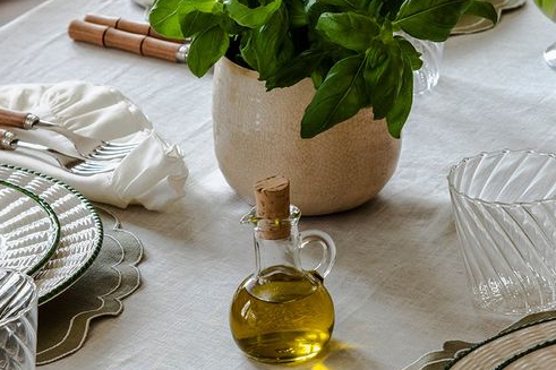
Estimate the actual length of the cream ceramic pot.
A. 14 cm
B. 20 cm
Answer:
A
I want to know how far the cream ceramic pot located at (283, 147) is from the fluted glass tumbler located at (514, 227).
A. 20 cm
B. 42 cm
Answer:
A
